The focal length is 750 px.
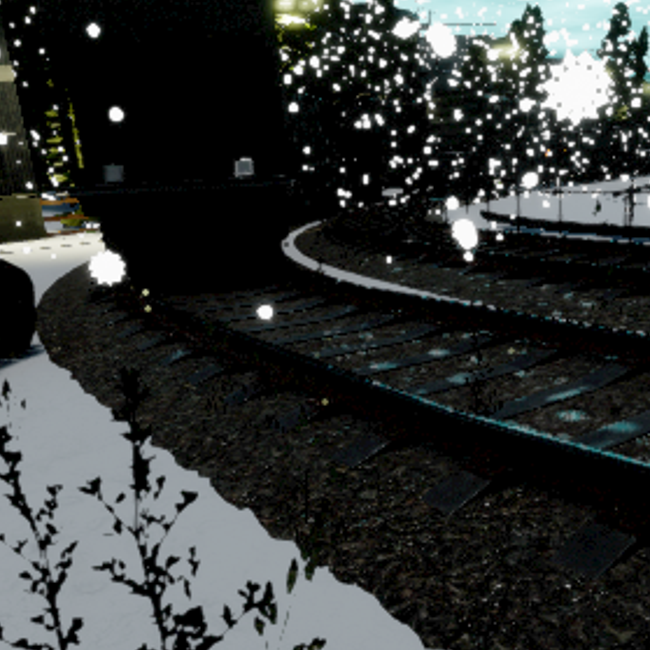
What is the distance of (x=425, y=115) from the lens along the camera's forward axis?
139 ft

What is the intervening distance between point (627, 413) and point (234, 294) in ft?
22.7

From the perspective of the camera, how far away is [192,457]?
450cm

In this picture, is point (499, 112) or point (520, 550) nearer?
point (520, 550)

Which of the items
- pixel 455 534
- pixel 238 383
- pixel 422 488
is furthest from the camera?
pixel 238 383

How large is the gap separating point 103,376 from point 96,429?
1.50 metres

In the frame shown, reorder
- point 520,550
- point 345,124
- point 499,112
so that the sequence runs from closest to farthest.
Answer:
point 520,550
point 345,124
point 499,112

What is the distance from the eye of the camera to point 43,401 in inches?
243

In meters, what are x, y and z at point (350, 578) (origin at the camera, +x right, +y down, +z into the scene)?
(0.11, 1.03, 2.90)

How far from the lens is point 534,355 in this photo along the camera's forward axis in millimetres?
5643

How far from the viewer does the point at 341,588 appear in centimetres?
285

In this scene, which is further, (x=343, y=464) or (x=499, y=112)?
(x=499, y=112)

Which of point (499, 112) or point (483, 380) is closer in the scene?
point (483, 380)

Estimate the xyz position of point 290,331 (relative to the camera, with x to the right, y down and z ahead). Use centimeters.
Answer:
(-31, 12, 767)

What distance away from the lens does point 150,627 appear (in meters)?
2.74

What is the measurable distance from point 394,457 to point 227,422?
1451mm

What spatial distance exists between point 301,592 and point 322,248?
47.9ft

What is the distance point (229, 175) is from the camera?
1118cm

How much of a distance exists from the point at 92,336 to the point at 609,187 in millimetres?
37359

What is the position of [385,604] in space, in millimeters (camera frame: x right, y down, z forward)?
(231, 1061, 2687)

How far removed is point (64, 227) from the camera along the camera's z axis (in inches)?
1346

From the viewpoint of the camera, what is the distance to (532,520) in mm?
2989

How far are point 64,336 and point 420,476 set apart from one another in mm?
6191
